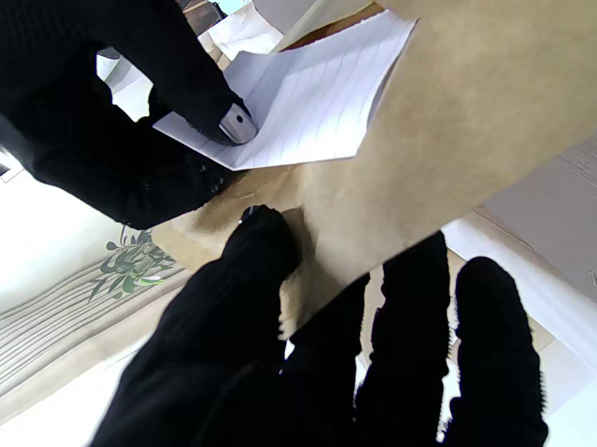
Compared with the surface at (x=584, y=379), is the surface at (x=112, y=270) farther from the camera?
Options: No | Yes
Yes
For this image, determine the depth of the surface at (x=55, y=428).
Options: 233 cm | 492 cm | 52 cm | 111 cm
52 cm
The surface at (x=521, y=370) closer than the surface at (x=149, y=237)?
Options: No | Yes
Yes
